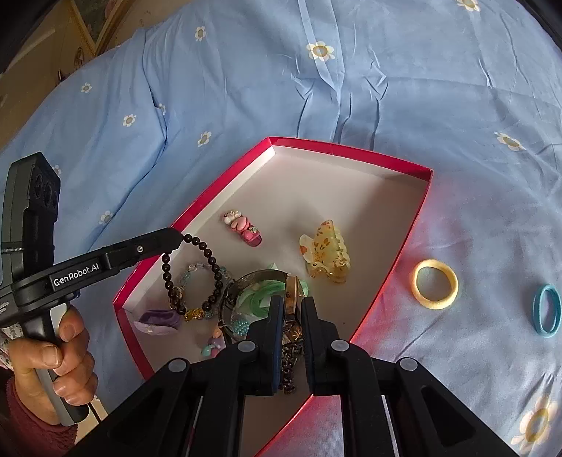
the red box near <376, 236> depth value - 17 centimeters
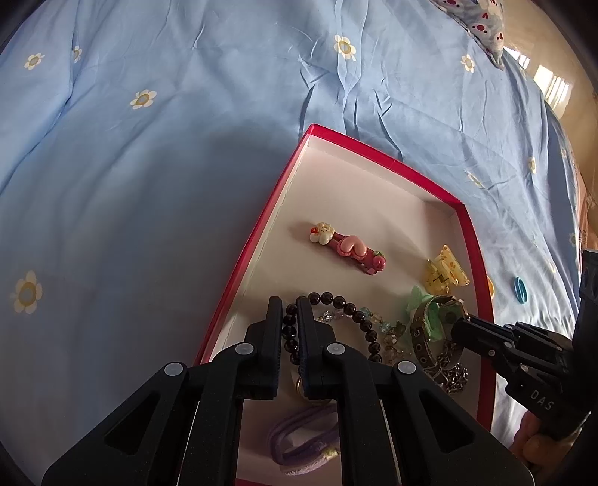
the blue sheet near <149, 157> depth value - 20 centimeters
